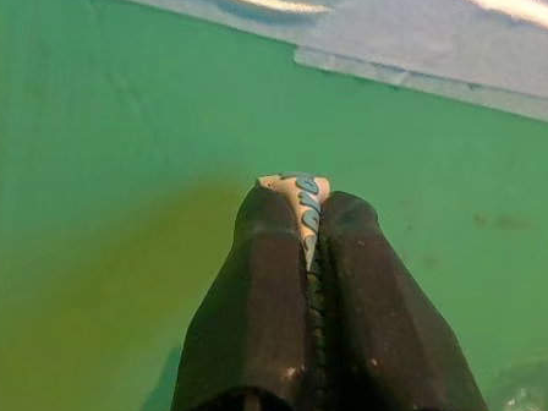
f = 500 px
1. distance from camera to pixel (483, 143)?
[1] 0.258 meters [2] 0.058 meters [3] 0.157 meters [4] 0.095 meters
3
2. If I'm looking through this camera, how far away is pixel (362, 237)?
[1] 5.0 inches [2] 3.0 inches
2
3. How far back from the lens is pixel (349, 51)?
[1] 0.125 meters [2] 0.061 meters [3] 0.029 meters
1
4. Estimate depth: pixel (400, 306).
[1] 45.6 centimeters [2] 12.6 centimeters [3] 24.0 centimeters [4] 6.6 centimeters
4
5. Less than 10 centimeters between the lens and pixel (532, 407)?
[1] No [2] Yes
1
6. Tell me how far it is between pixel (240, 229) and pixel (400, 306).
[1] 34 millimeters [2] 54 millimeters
1
